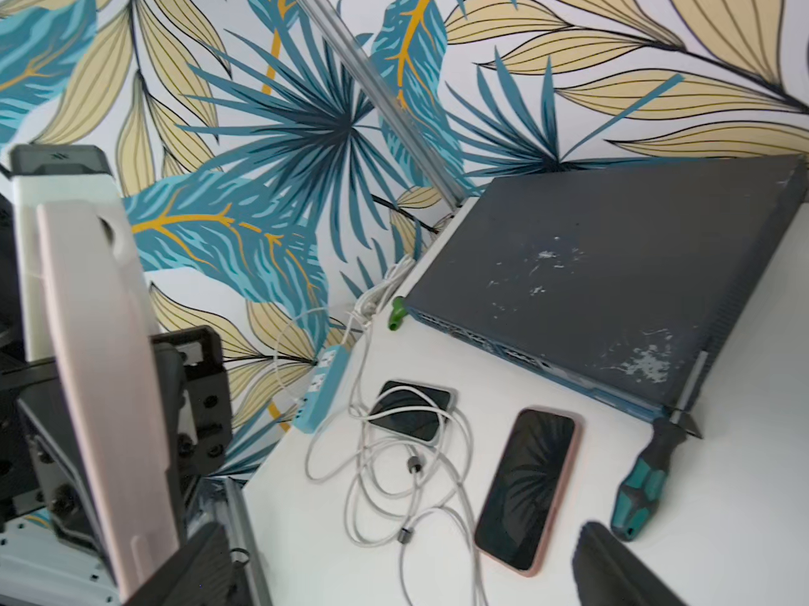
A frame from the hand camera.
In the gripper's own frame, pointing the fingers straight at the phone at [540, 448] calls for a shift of 5.7in right and 9.3in down.
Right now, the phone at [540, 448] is 15.3in from the gripper tips.
